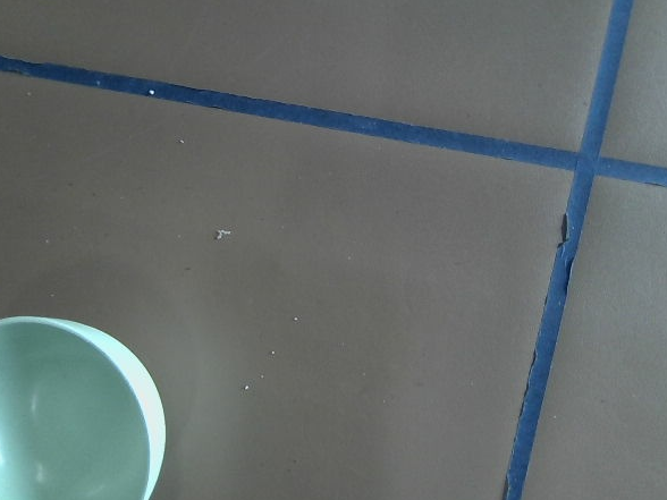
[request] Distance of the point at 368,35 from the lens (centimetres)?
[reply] It's about 29.7 centimetres away.
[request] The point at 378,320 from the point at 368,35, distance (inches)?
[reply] The distance is about 6.4 inches.
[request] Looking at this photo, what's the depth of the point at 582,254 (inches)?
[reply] Somewhere near 11.2 inches.
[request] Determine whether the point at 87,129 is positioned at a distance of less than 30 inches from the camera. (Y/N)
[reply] Y.
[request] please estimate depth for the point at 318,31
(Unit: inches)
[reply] Close to 11.8 inches.
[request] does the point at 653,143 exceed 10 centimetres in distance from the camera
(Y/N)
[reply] Y.
